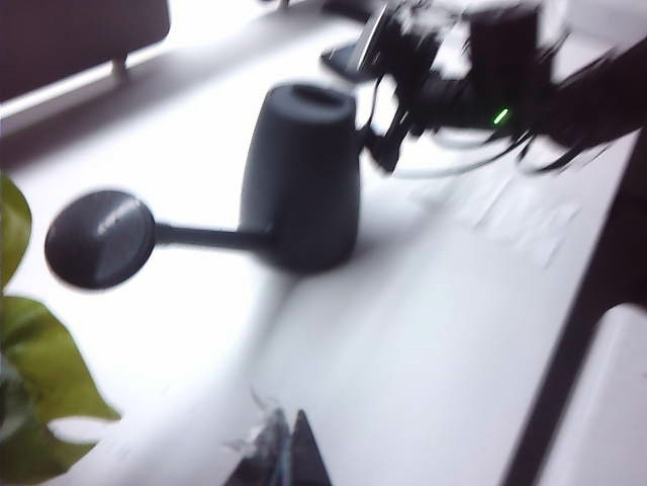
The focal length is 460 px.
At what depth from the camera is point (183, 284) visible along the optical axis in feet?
1.524

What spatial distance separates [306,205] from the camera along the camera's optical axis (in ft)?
1.421

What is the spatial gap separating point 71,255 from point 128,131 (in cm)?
39.3

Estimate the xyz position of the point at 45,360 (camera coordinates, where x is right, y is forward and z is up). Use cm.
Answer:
(-11.3, 18.2, -4.6)

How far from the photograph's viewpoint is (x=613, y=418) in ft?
1.387

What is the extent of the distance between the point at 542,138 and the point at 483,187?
228 mm

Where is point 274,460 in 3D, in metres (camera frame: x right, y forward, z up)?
(-0.011, 0.086, -0.040)

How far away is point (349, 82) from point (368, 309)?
44.5 cm

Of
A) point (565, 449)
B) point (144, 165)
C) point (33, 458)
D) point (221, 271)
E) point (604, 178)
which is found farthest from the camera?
point (604, 178)

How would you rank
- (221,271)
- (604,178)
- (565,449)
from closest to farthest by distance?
(565,449), (221,271), (604,178)

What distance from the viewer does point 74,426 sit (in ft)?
1.191

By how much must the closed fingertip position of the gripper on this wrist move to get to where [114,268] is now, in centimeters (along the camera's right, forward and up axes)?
(-12.2, 18.4, 2.3)

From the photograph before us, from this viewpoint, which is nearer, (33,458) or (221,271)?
(33,458)

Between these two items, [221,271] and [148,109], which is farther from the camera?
[148,109]

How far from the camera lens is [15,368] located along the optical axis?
17.6cm

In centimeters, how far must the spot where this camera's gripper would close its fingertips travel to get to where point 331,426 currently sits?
31.4

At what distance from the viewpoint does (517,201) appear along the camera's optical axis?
615 mm

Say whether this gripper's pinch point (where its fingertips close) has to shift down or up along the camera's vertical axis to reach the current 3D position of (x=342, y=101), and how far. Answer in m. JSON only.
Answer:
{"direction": "up", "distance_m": 0.170}

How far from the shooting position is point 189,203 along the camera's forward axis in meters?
0.541

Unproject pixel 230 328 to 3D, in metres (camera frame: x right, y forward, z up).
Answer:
(-0.096, 0.437, -0.080)

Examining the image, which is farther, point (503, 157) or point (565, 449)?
point (503, 157)

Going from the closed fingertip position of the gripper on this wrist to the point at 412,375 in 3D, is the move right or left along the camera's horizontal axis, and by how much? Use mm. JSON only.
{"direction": "right", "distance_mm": 84}

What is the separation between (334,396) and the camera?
1.329ft

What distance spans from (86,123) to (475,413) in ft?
1.930

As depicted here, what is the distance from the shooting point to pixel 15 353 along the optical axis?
7.03 inches

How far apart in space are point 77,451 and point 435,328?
13.51 inches

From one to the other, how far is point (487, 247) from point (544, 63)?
9.12 inches
